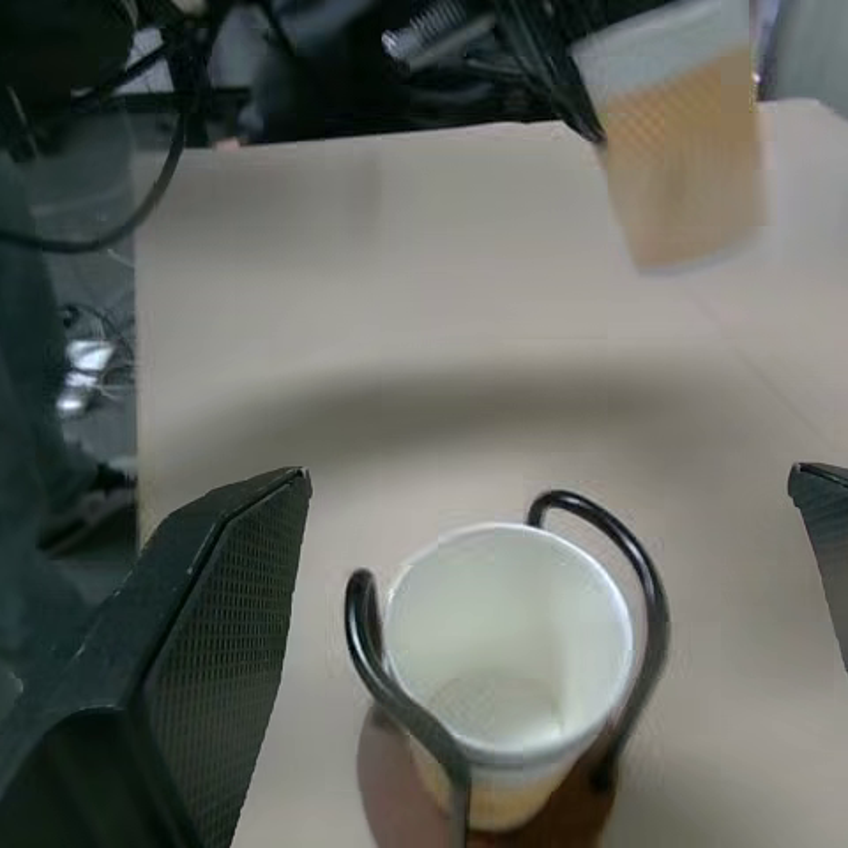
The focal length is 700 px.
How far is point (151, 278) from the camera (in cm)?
51.5
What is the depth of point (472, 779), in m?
0.20
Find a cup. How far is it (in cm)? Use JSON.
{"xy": [668, 71], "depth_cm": 20.2}
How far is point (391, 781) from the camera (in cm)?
27.1
